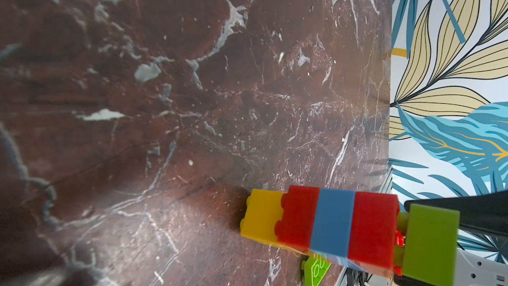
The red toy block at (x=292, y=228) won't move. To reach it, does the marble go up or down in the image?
down

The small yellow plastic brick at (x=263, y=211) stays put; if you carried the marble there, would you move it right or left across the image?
right

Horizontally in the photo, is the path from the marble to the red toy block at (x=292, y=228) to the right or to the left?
right

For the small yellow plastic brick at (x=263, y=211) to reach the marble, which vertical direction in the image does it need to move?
up

